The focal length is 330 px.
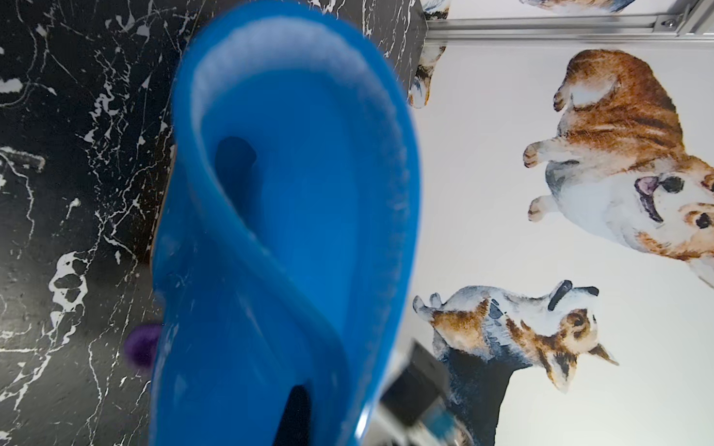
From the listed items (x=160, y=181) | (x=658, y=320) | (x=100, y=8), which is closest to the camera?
(x=100, y=8)

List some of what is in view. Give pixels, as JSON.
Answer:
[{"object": "boot", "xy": [287, 236]}]

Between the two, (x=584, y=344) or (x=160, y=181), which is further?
(x=584, y=344)

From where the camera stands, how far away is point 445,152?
0.735 m

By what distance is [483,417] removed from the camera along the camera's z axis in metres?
0.656

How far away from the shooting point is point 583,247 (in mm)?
638

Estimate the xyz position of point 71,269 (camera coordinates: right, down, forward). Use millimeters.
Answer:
(-205, 32, 209)

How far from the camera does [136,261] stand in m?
0.252

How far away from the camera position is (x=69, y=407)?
231 mm

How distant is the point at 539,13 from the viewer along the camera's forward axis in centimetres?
66.0

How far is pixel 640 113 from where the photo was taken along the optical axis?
24.77 inches

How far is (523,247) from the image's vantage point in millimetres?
668

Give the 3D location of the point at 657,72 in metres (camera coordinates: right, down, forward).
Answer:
(0.507, -0.241, 0.626)

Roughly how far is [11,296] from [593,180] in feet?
2.613

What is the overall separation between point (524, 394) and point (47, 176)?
2.447ft

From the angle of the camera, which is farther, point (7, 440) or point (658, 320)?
point (658, 320)

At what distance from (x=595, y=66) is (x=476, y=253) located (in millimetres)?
384

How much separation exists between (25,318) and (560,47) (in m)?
0.868
